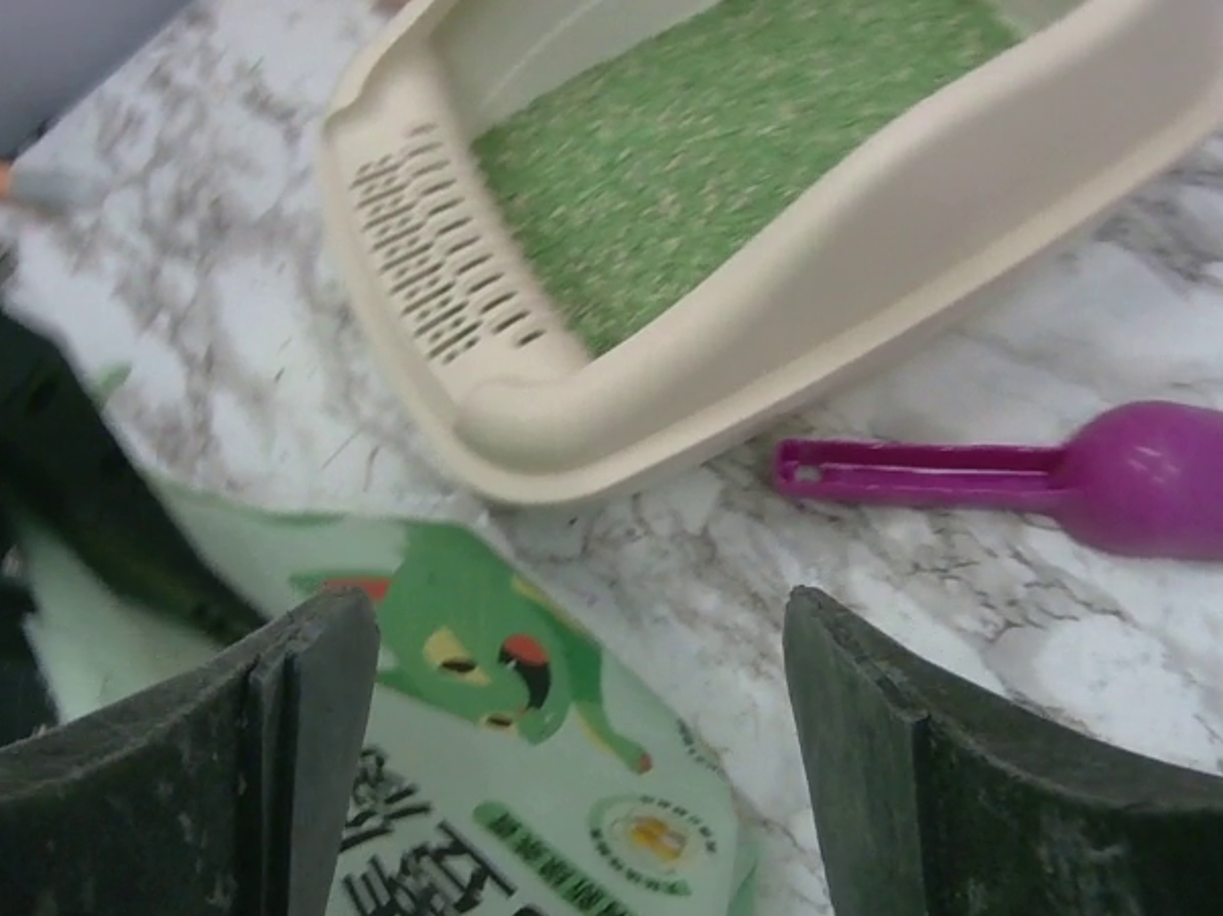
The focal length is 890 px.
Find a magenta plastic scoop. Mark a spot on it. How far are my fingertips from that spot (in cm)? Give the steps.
Where the fingertips would meet: at (577, 605), depth ≈ 14.9 cm
Magenta plastic scoop: at (1181, 482), depth ≈ 31.6 cm
Forward = object depth - fingertip depth = 31.6 - 14.9 = 16.7 cm
Right of the fingertips ≈ 21.2 cm
Down from the fingertips ≈ -2.3 cm
Distance = √(forward² + right² + down²) = √(16.7² + 21.2² + (-2.3)²) = 27.1 cm
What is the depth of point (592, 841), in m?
0.239
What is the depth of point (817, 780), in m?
0.127
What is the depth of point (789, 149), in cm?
43.5
